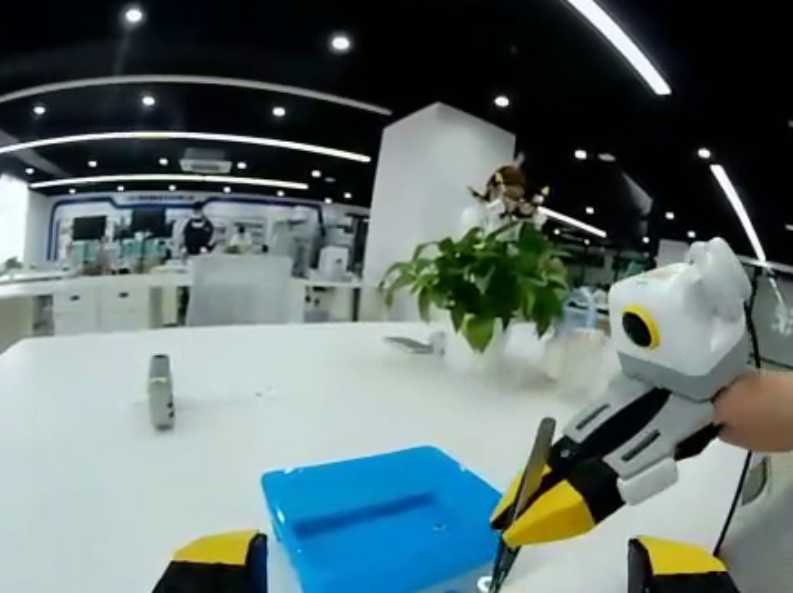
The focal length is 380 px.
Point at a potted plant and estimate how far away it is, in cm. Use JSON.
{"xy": [499, 276], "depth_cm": 71.0}
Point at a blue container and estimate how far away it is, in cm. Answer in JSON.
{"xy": [383, 526], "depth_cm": 30.0}
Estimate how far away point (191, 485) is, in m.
0.296
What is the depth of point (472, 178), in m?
2.848
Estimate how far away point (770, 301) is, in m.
3.972
